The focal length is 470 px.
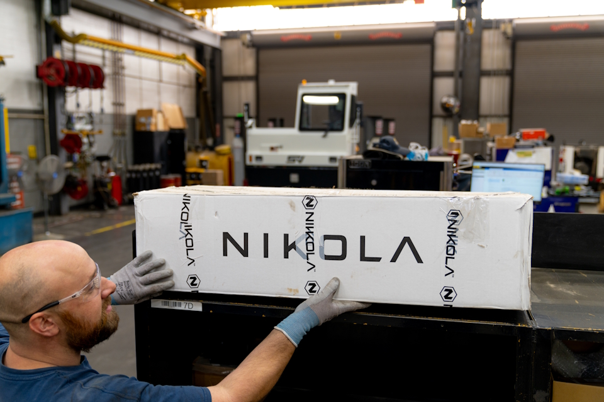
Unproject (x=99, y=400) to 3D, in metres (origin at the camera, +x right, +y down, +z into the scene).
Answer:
(-0.45, 0.45, 1.05)

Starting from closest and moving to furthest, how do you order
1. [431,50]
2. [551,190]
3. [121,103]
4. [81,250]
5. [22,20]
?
[81,250] → [551,190] → [22,20] → [121,103] → [431,50]

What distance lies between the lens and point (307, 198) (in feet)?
4.25

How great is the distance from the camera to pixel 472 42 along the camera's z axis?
11156mm

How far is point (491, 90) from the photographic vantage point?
11422mm

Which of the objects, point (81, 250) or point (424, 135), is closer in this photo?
point (81, 250)

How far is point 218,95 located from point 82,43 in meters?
5.22

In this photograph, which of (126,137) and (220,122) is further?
(220,122)

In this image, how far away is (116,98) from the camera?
953cm

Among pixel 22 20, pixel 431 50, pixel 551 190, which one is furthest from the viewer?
pixel 431 50

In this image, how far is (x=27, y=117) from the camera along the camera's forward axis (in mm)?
7391

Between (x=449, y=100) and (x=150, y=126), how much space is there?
6875 mm

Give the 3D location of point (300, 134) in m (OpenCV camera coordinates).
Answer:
(-0.02, -0.90, 6.33)

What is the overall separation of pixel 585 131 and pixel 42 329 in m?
12.4

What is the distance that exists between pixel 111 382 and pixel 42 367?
0.54 ft

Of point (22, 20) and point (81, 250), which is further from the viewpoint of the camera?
point (22, 20)

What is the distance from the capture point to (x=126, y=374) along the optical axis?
8.76 ft

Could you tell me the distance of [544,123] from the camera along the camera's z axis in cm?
1120

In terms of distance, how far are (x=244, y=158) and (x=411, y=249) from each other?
6.76m

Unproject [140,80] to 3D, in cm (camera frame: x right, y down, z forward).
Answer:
(-355, -266, 1032)

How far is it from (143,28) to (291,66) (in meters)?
3.73

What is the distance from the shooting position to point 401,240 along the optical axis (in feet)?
4.13

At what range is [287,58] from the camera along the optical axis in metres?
12.2
